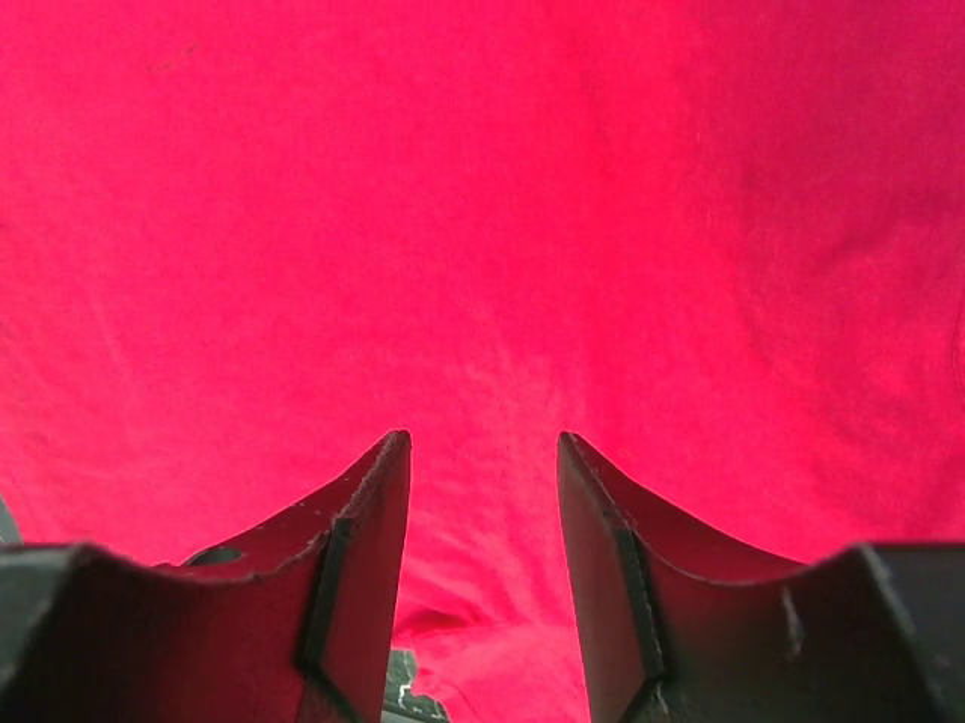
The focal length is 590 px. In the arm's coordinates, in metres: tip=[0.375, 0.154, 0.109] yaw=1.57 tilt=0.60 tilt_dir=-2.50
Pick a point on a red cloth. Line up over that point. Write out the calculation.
Red cloth: pixel (661, 229)
Going straight down, the gripper lands at: (577, 328)
Gap right in the picture ≈ 0.028 m
Gap up in the picture ≈ 0.040 m
Picture right, in the arm's axes = (cos(yaw), sin(yaw)) = (cos(1.57), sin(1.57)) = (0.001, 1.000)
Picture up, in the arm's axes = (-sin(yaw), cos(yaw)) = (-1.000, 0.001)
Move = gap right × picture right + gap up × picture up = 0.028 × (0.001, 1.000) + 0.040 × (-1.000, 0.001) = (-0.040, 0.028) m
Goal = tip + move = (0.375, 0.154) + (-0.040, 0.028) = (0.335, 0.182) m
Distance to move = √((-0.040)² + 0.028²) = 0.049 m
Lined up before the move (within 0.02 m)? 0.049 ≥ 0.02, so no
